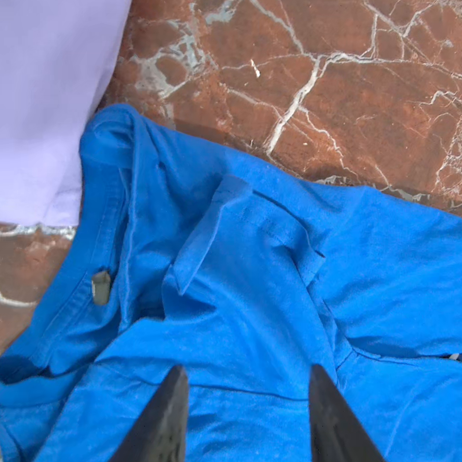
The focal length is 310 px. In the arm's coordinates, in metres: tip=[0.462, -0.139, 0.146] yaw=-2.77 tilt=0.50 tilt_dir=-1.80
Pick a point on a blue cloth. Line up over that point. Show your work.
Blue cloth: pixel (274, 274)
Going straight down, the gripper lands at: (191, 280)
Offset right in the image ≈ 0.061 m
Offset up in the image ≈ -0.002 m
Image right, in the arm's axes = (cos(yaw), sin(yaw)) = (cos(-2.77), sin(-2.77)) = (-0.932, -0.363)
Image up, in the arm's axes = (-sin(yaw), cos(yaw)) = (0.363, -0.932)
Move = offset right · image right + offset up · image up = 0.061 · (-0.932, -0.363) + (-0.002) · (0.363, -0.932) = (-0.058, -0.020) m
Goal = tip + move = (0.462, -0.139) + (-0.058, -0.020) = (0.404, -0.159) m
Length of the move = √((-0.058)² + (-0.020)²) = 0.061 m
Lined up to begin with (within 0.02 m)? 0.061 ≥ 0.02, so no
